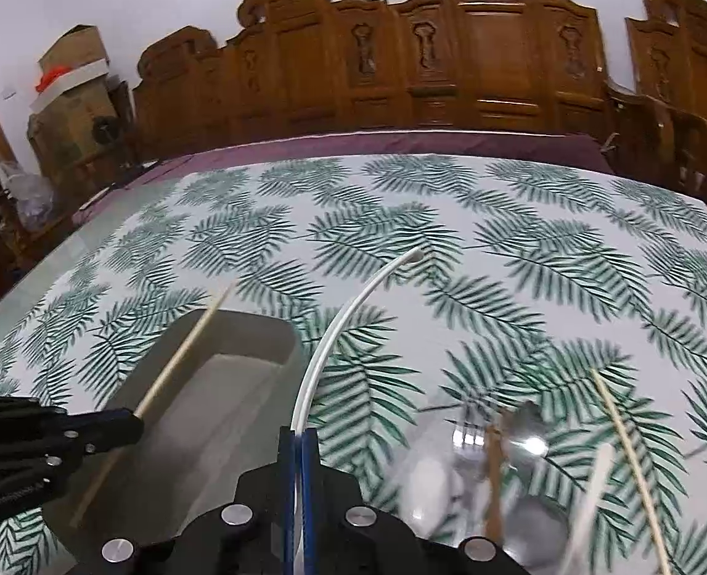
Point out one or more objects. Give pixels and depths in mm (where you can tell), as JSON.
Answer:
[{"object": "large white ladle", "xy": [343, 313]}, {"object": "pale utensil", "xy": [592, 498], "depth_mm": 172}, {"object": "loose bamboo chopstick", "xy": [641, 485]}, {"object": "tray", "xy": [257, 332], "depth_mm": 282}]

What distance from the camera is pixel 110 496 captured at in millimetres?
209

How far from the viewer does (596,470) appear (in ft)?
0.610

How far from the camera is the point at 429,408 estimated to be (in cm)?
24.8

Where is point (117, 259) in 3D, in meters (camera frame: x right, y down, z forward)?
(-0.400, -0.062, 0.563)

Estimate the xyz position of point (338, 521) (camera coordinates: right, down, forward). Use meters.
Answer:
(-0.002, 0.052, 0.074)

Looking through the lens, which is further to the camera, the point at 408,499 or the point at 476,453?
the point at 476,453

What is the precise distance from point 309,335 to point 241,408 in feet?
0.293

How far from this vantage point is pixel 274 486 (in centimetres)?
8.4

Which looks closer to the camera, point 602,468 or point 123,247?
point 602,468

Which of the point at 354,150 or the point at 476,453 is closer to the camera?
the point at 476,453

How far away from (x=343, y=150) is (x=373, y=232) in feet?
2.471

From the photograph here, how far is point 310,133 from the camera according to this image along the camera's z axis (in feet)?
4.514

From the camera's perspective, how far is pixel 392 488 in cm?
20.6

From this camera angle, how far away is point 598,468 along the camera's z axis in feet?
0.611

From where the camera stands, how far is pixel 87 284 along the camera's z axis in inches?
20.38

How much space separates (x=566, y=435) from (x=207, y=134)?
1.767 metres

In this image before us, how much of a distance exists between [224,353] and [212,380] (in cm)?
2.9
